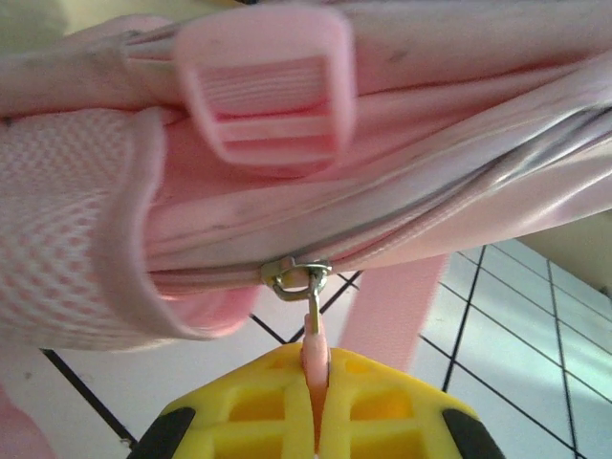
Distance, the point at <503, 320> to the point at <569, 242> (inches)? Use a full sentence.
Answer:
A straight line from the point at <503, 320> to the point at <569, 242> would be 13.5 inches long.
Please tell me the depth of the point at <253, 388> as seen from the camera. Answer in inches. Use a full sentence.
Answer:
The estimated depth of the point at <253, 388> from the camera is 2.8 inches.
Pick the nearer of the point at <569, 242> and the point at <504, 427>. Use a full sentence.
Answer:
Out of the point at <569, 242> and the point at <504, 427>, closest to the camera is the point at <504, 427>.
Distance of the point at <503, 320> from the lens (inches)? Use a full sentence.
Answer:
The point at <503, 320> sits 14.7 inches from the camera.
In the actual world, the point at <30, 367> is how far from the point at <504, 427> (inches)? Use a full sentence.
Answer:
The point at <30, 367> and the point at <504, 427> are 11.2 inches apart.
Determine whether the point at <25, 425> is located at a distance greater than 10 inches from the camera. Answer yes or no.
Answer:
No.
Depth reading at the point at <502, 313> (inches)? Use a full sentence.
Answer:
The point at <502, 313> appears at a camera distance of 15.3 inches.
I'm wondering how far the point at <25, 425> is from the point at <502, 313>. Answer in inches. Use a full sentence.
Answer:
The point at <502, 313> and the point at <25, 425> sit about 15.6 inches from each other.
